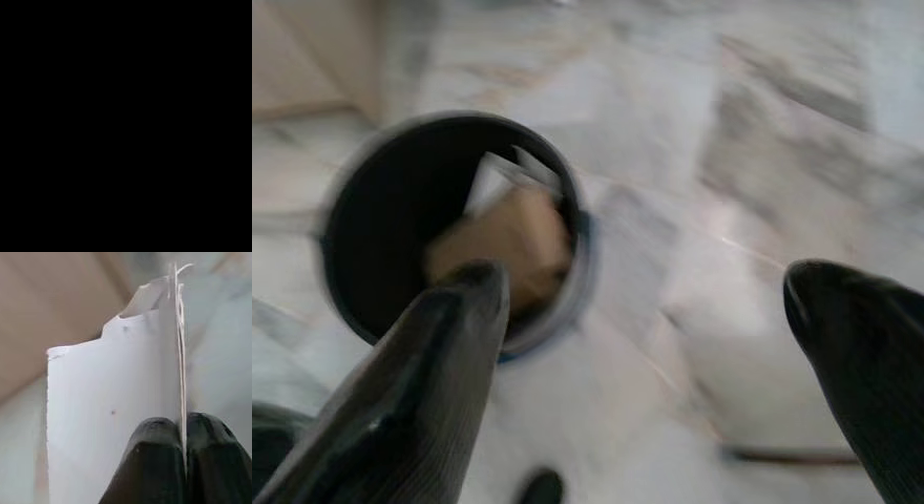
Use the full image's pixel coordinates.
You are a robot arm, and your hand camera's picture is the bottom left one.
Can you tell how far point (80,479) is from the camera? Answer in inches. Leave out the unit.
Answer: 6.0
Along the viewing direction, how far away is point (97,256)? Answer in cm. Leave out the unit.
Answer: 57.1
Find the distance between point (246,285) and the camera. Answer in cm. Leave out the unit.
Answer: 79.9
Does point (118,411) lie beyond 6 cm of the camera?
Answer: yes
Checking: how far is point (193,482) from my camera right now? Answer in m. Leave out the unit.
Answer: 0.069
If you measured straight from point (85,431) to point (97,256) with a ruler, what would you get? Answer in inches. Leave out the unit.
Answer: 18.2
